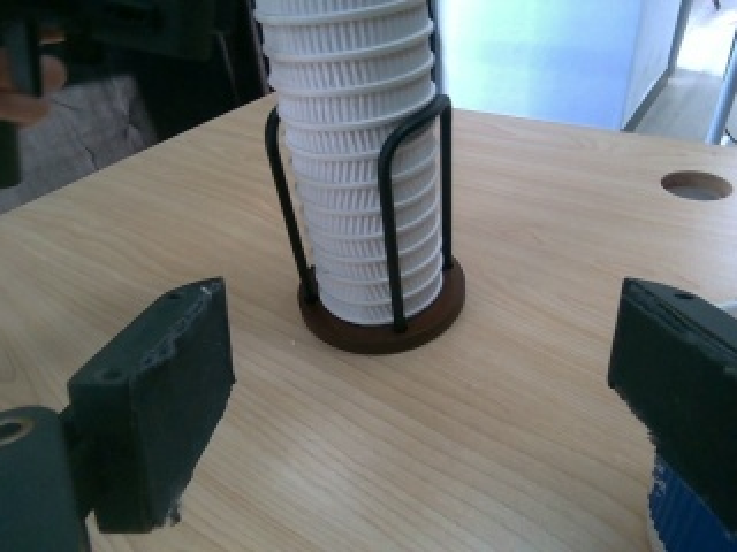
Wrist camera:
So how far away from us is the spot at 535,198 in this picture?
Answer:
15.8 inches.
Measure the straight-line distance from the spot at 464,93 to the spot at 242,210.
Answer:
68.0 inches.
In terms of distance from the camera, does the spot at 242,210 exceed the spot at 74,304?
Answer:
Yes.
